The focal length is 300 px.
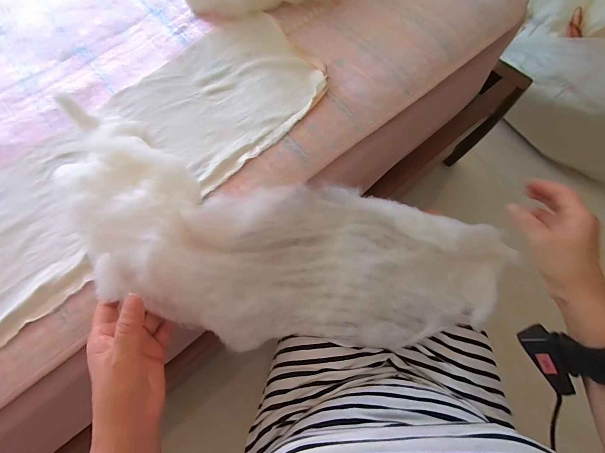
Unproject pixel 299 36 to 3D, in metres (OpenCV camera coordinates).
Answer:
(-0.005, -0.308, 0.491)

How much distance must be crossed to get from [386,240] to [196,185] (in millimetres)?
265

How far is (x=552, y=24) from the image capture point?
904mm

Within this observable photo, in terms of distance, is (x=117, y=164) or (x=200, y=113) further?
(x=200, y=113)

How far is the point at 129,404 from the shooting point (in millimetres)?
274

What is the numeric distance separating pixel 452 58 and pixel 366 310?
1.369 ft

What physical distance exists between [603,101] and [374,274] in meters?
0.912

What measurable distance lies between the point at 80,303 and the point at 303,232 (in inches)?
11.18

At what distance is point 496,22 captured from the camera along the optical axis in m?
0.501

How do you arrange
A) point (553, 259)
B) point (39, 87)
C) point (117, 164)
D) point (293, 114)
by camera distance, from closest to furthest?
point (553, 259) → point (117, 164) → point (293, 114) → point (39, 87)

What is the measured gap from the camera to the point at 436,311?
0.401 m

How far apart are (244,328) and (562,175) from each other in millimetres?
1119

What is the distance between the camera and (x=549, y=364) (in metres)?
0.325

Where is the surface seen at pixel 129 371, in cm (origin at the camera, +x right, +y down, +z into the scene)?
(-15.9, 13.3, 28.0)

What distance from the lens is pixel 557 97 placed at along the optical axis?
86.7 cm

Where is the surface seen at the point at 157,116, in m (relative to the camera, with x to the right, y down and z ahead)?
(-0.213, -0.161, 0.445)

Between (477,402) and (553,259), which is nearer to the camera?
(553,259)

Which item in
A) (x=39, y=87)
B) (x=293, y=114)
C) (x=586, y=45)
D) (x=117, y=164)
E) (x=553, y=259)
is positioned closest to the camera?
(x=553, y=259)

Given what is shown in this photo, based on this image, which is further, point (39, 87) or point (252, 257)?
point (39, 87)

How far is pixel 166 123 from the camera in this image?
0.441m

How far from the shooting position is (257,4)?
52.0 cm

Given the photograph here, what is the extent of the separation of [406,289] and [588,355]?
0.187m

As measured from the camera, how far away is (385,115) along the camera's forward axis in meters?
0.455
